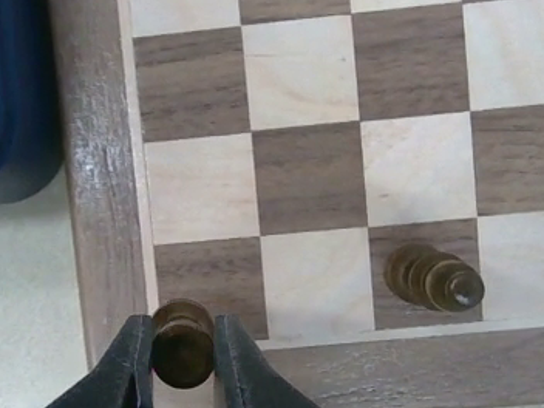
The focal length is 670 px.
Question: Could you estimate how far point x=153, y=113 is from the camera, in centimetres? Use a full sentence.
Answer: Point x=153, y=113 lies at roughly 19 centimetres from the camera.

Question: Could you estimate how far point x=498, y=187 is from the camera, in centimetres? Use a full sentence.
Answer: Point x=498, y=187 lies at roughly 20 centimetres from the camera.

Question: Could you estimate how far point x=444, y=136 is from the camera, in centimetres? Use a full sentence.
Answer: Point x=444, y=136 lies at roughly 20 centimetres from the camera.

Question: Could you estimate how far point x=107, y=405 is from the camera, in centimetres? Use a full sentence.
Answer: Point x=107, y=405 lies at roughly 9 centimetres from the camera.

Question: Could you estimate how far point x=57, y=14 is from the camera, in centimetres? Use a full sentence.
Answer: Point x=57, y=14 lies at roughly 19 centimetres from the camera.

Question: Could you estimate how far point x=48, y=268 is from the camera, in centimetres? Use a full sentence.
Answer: Point x=48, y=268 lies at roughly 21 centimetres from the camera.

